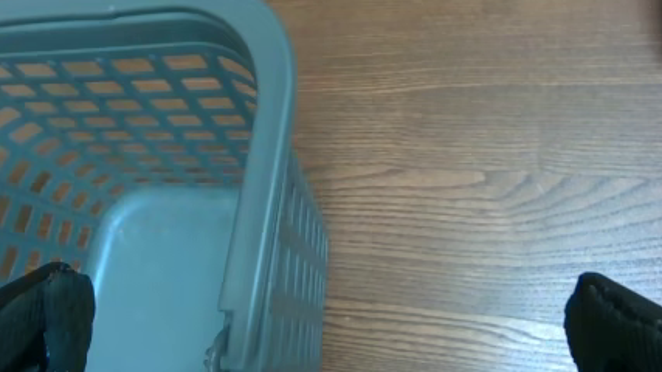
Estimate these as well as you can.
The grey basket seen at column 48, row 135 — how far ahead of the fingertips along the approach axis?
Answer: Still 282 millimetres.
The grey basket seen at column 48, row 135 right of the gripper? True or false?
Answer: False
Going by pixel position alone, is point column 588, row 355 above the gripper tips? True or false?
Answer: False.
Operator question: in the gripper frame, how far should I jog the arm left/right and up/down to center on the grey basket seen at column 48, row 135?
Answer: Go 220 millimetres to the left and 118 millimetres down.
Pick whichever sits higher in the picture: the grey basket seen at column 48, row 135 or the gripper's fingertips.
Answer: The grey basket seen at column 48, row 135 is higher in the picture.
